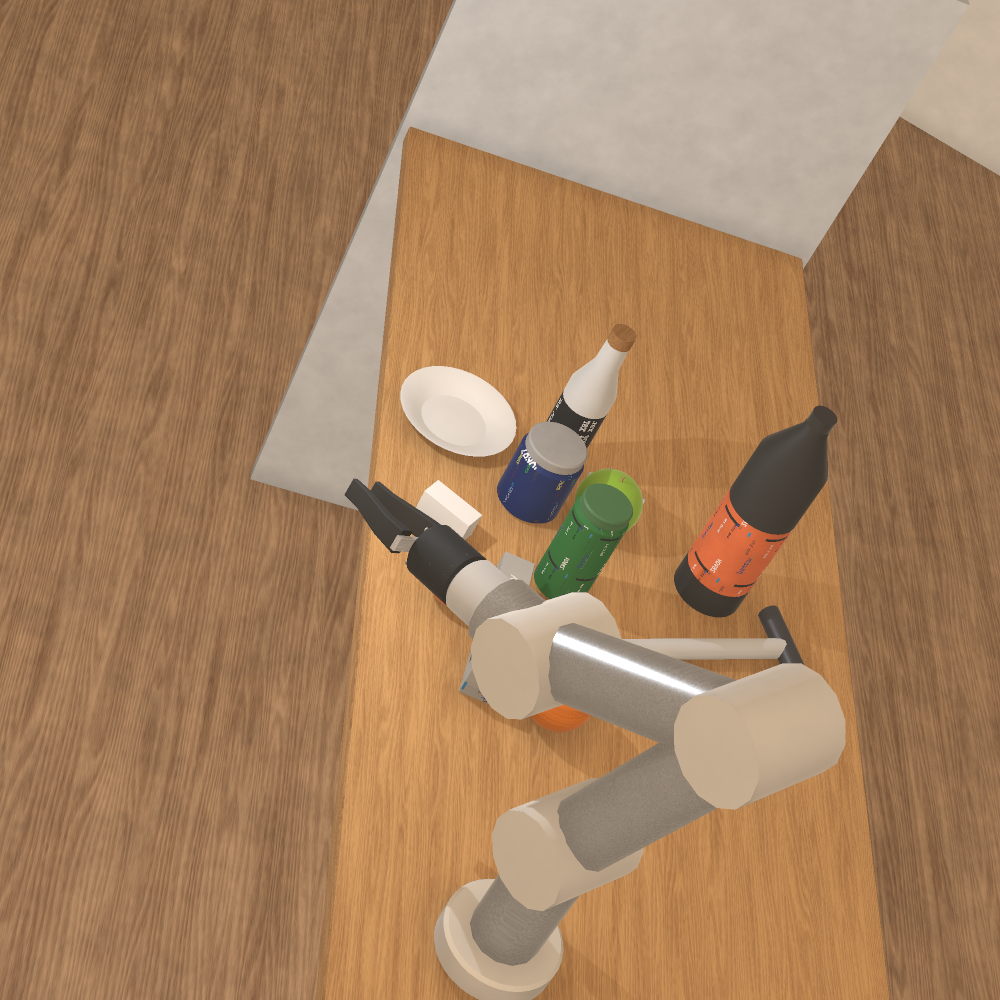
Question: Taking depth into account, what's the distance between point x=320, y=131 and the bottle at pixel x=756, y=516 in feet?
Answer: 6.7

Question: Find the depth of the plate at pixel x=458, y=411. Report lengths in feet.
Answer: 8.6

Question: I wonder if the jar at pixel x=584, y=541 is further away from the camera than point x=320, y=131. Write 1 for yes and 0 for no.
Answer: 0

